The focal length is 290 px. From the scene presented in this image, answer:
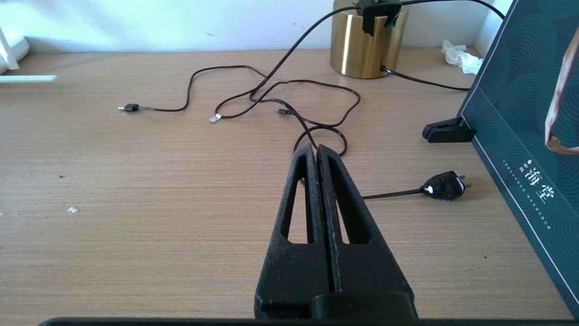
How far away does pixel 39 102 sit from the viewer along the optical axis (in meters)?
0.48

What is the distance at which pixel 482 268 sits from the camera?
0.28 metres

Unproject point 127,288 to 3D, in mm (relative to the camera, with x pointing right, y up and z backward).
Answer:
(-150, -116, -274)

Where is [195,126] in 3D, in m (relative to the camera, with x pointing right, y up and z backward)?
(-0.136, 0.054, -0.428)

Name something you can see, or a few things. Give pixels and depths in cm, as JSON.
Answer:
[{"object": "dark patterned box", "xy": [529, 113], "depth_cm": 29.7}]

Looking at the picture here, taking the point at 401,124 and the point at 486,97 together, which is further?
the point at 401,124

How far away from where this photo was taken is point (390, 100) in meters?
0.46

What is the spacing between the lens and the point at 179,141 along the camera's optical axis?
40.7 cm

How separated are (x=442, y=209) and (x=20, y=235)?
1.501 feet

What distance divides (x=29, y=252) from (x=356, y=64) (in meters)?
0.49

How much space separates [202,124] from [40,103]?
0.28 m

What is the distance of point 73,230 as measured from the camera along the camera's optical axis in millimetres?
316

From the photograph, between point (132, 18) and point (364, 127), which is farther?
point (132, 18)

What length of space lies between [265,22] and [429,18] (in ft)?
0.98

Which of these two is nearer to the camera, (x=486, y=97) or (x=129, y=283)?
(x=129, y=283)

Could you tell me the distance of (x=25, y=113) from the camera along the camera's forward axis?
18.09 inches

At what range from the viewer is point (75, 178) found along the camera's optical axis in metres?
0.37

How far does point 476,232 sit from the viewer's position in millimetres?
307
